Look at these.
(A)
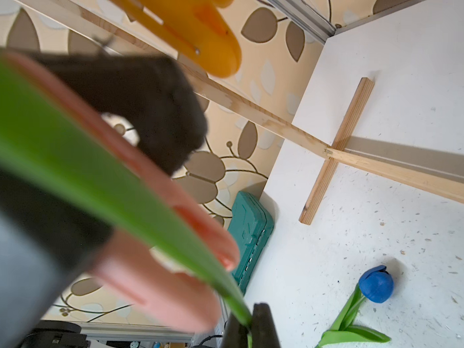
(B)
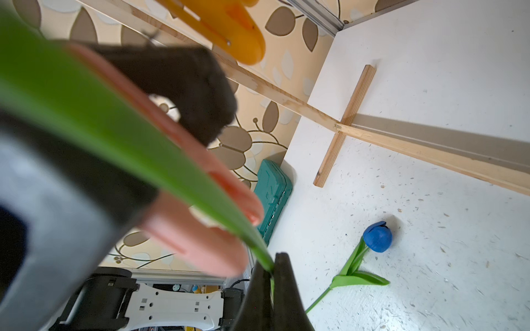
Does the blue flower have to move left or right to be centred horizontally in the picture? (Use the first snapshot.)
Left

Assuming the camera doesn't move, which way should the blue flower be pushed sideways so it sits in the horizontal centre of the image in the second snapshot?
Left

